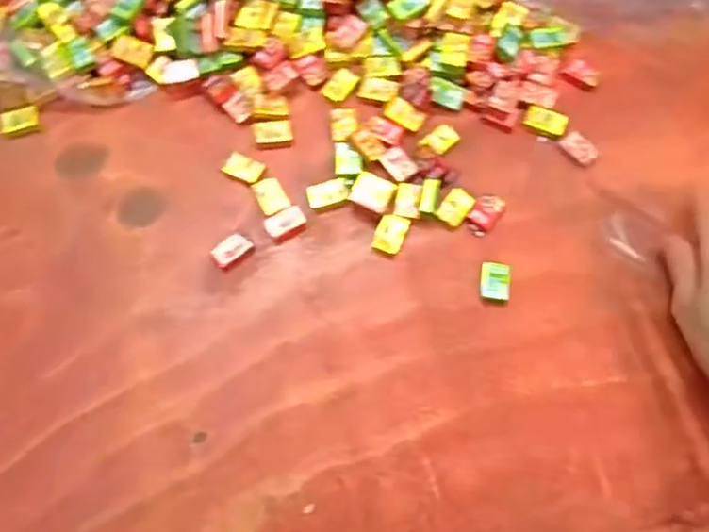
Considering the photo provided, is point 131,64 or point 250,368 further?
point 131,64

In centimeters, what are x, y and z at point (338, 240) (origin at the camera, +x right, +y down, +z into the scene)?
(-1.1, -1.8, 42.8)

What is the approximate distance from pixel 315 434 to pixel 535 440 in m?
0.14

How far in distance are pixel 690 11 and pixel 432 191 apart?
245 millimetres

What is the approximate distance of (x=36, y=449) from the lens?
0.39 meters

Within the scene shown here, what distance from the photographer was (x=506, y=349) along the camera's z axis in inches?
15.74

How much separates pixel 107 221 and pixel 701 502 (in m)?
0.42

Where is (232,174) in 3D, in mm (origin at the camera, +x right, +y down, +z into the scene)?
(-86, -65, 443)

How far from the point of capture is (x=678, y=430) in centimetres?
38.3

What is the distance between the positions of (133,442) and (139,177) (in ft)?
0.60

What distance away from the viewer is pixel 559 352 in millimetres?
398

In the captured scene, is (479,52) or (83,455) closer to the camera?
(83,455)

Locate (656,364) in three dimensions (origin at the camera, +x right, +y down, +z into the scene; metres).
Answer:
(0.191, 0.062, 0.398)

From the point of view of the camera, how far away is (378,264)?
424mm

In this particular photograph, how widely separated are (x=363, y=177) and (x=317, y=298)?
0.296 feet

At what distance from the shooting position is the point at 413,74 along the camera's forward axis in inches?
18.10

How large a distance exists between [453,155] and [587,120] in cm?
10.2

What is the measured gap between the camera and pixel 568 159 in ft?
1.46

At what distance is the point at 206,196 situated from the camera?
0.44m

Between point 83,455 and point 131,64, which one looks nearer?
point 83,455

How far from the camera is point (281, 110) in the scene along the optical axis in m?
0.46
